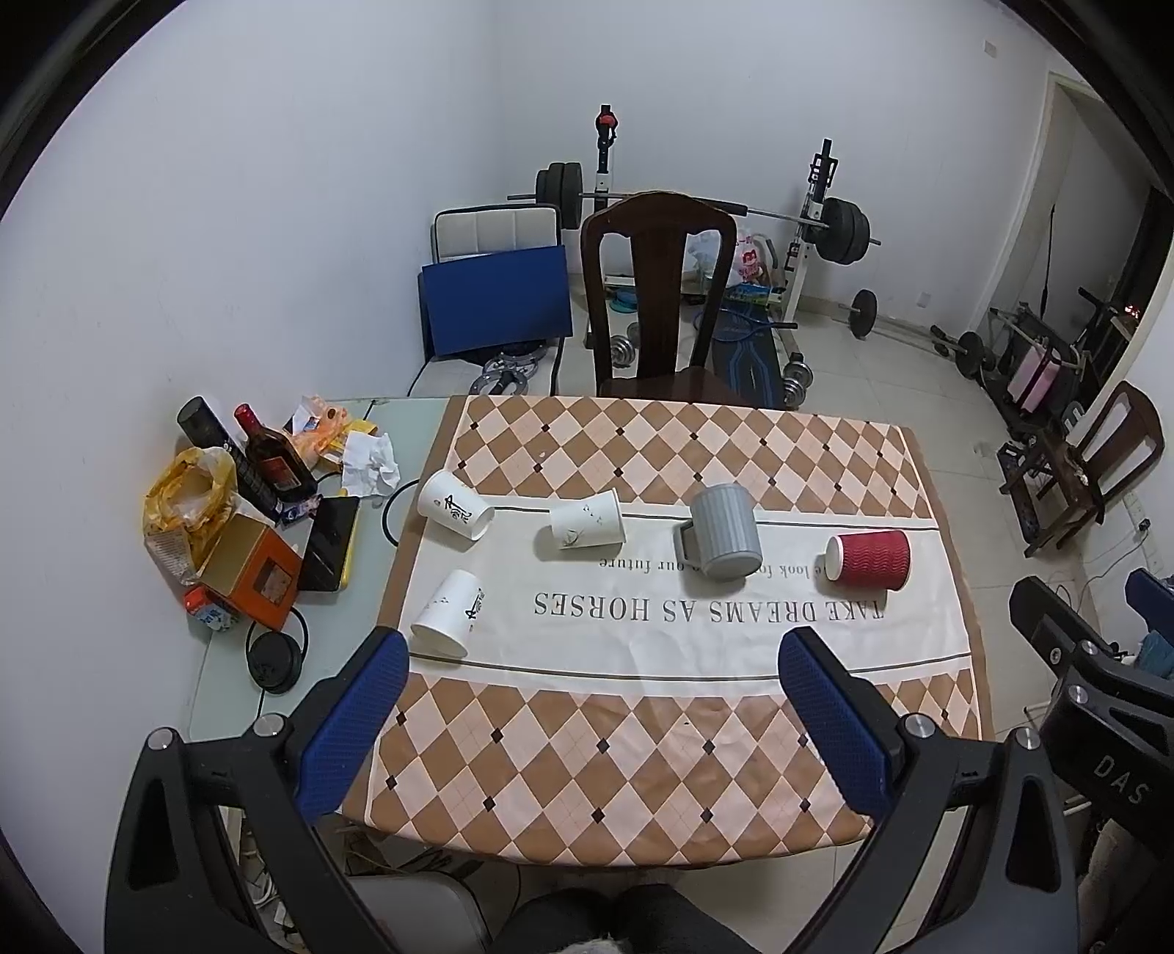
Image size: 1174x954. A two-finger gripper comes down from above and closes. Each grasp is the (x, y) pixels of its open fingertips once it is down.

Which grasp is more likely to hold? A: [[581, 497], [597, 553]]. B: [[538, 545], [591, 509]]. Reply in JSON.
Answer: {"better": "A", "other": "finger_hits_object"}

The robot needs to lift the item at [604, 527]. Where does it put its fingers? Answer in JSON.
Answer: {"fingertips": [[597, 548], [626, 506]]}

